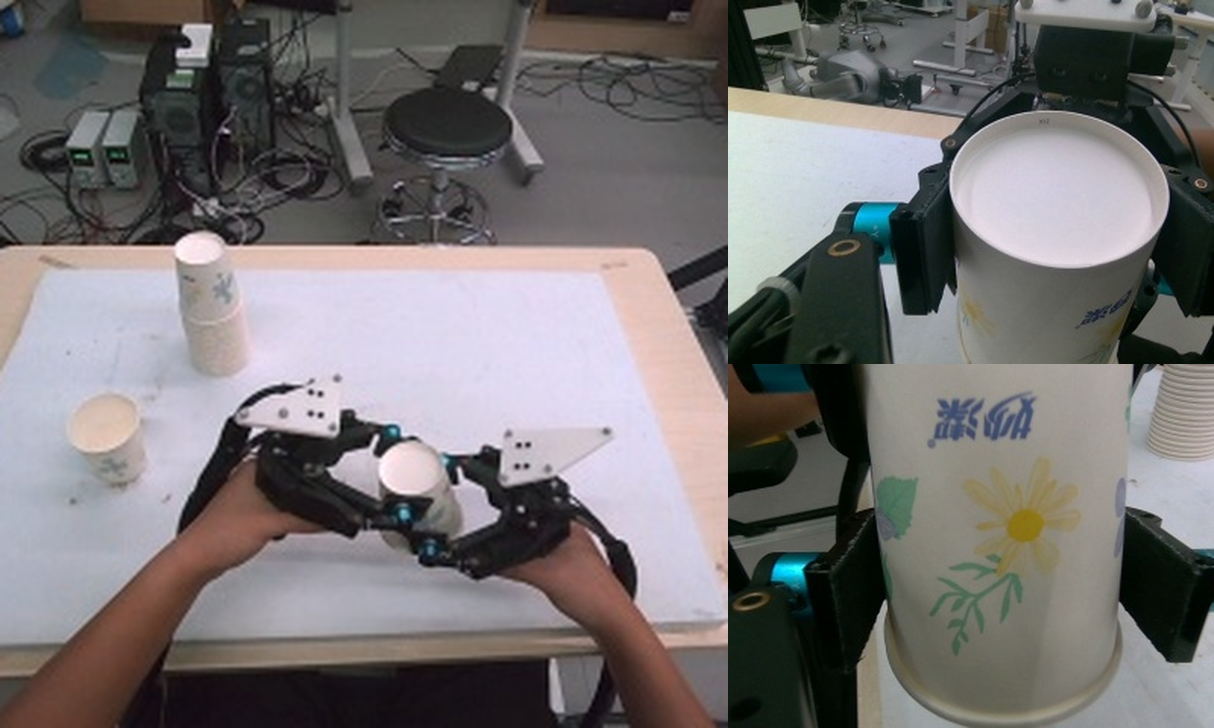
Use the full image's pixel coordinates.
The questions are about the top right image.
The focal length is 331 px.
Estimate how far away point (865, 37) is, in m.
2.862
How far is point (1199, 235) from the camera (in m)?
0.077
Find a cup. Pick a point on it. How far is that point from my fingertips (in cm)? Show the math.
Where the fingertips would meet: at (1048, 203), depth ≈ 11.4 cm
Cup: at (1055, 220), depth ≈ 8.2 cm
Forward = object depth - fingertip depth = 8.2 - 11.4 = -3.2 cm
Right of the fingertips ≈ -0.1 cm
Down from the fingertips ≈ 0.2 cm
Total distance = √(forward² + right² + down²) = √((-3.2)² + (-0.1)² + 0.2²) = 3.2 cm
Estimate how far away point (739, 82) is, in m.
1.076
